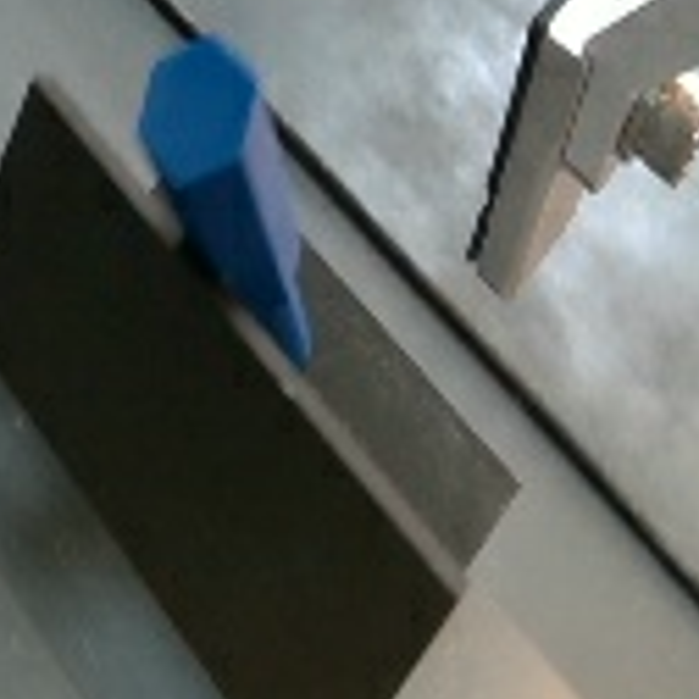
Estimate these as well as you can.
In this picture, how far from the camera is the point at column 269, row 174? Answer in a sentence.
Its depth is about 161 mm.
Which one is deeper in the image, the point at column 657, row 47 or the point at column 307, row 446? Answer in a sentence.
The farther one is the point at column 307, row 446.
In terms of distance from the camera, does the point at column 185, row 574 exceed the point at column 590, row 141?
Yes
